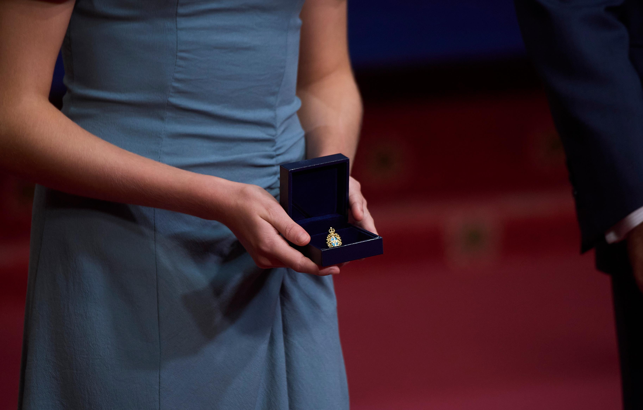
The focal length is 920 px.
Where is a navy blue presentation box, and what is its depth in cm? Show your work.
Location: (324, 210)
Opposite edges: (298, 161), (351, 259)
Apparent span = sqrt((351 - 298)^2 + (259 - 161)^2) = 111 px
Physical span ≈ 12.5 cm
Distance = focal length * physical span / apparent span = 920 * 12.5 / 111 = 103.6 cm
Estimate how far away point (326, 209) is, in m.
1.065
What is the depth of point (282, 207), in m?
0.992
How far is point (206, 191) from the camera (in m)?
0.976
